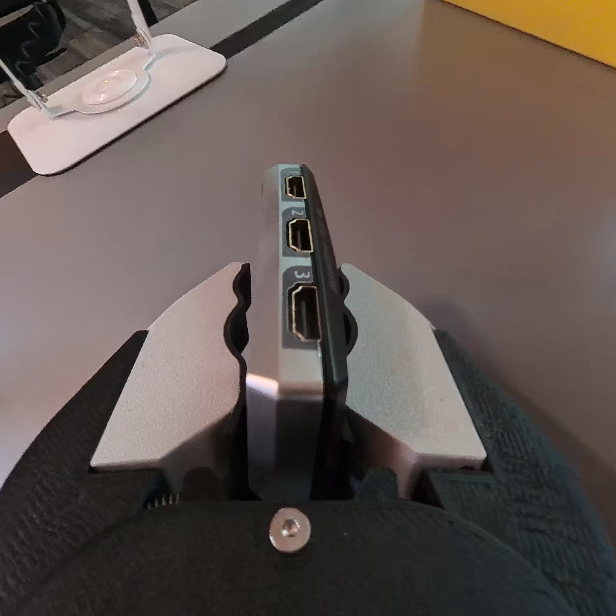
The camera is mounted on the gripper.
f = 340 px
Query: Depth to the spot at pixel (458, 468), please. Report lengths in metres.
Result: 0.06 metres
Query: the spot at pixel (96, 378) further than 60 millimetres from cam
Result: yep
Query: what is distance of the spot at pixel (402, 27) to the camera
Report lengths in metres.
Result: 0.33 metres
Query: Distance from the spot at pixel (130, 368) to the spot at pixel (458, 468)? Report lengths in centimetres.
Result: 7 centimetres
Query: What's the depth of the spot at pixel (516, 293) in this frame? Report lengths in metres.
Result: 0.18 metres
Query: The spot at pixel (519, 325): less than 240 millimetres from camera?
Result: yep
